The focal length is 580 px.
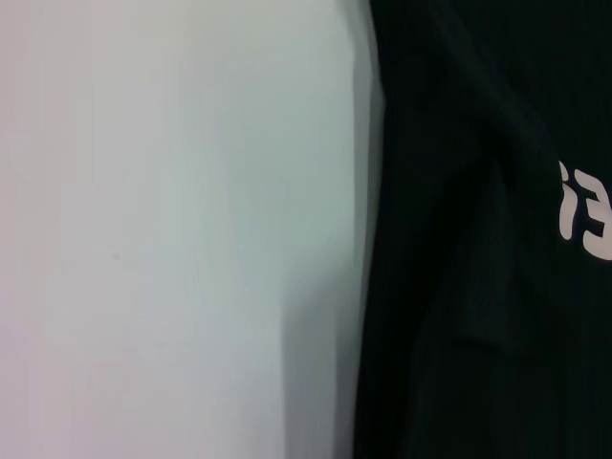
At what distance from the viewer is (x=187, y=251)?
0.586 ft

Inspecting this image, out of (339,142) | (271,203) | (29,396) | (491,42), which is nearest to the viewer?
(29,396)

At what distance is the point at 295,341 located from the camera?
193mm

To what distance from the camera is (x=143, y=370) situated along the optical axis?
160 mm

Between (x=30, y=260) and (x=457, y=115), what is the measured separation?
18.5 cm

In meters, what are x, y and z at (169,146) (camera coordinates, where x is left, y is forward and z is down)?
(0.041, 0.185, -0.027)

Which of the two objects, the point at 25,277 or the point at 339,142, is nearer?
the point at 25,277

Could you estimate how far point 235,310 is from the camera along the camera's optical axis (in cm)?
18.2

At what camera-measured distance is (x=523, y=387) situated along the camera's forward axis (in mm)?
249

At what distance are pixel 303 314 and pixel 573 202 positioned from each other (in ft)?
0.640

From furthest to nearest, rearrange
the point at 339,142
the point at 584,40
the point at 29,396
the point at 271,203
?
the point at 584,40 → the point at 339,142 → the point at 271,203 → the point at 29,396

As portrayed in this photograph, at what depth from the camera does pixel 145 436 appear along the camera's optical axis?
0.510ft

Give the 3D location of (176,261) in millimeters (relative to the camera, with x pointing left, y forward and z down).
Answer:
(37, 175, 9)

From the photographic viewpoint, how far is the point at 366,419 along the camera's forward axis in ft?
0.658

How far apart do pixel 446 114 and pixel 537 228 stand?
0.082 meters

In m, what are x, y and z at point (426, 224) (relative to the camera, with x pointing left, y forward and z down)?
(-0.052, 0.236, -0.004)

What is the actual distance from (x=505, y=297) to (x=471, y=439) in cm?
6.0

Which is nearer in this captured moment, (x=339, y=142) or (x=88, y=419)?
(x=88, y=419)

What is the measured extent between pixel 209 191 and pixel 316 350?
0.211ft

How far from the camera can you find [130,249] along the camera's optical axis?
168mm

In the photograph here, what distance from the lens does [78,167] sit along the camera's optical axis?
6.51 inches

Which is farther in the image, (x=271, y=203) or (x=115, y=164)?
(x=271, y=203)

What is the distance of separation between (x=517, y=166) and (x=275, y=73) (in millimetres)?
124
